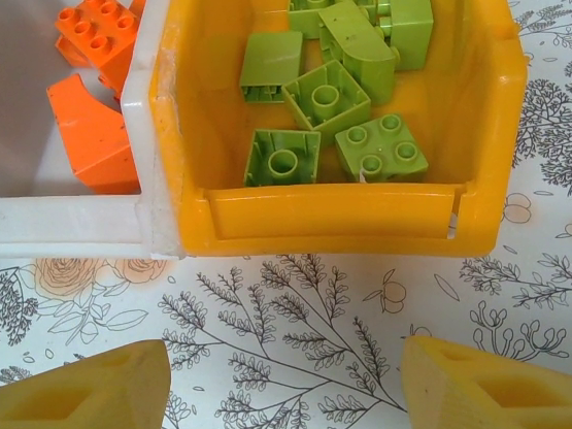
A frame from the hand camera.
distance camera the white container located at (41, 220)
Use a full sentence.
Answer: The depth of the white container located at (41, 220) is 16.8 centimetres.
Find the distance between the orange-yellow container located at (334, 216) and the camera. Use a full sentence.
Answer: The scene depth at the orange-yellow container located at (334, 216) is 14.8 centimetres.
camera to the spot at pixel (156, 201) distance pls
Use a full sentence.
Answer: From the look of it, the spot at pixel (156, 201) is 15.2 centimetres from the camera.
what is distance of the spot at pixel (479, 121) to the camera
Use a full sentence.
Answer: Relative to the camera, the spot at pixel (479, 121) sits at a depth of 12.8 centimetres.
Find the distance between the spot at pixel (479, 199) and the camera. Use a full sentence.
Answer: The z-distance from the camera to the spot at pixel (479, 199) is 13.6 centimetres.
Which one is farther, camera-wise: the spot at pixel (96, 403) or the spot at pixel (561, 275)? Use a full sentence.
Answer: When the spot at pixel (96, 403) and the spot at pixel (561, 275) are compared by camera distance, the farther is the spot at pixel (561, 275).
Give me the depth of the spot at pixel (352, 270). Use a full sentence.
Answer: From where the picture was taken, the spot at pixel (352, 270) is about 18.1 centimetres away.
